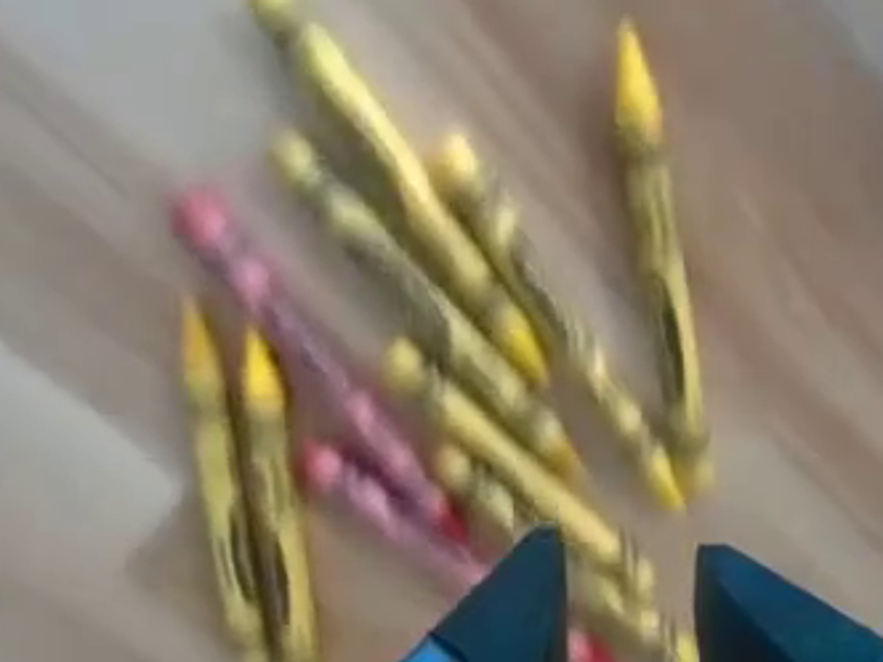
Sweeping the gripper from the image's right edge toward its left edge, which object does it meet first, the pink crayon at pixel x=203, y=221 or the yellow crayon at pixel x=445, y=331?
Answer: the yellow crayon
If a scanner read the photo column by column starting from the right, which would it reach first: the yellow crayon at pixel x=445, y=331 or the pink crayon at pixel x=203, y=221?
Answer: the yellow crayon
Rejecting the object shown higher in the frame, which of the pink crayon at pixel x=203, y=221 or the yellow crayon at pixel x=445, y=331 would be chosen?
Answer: the yellow crayon
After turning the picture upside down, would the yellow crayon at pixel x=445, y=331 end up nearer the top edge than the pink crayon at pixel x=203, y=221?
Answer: yes
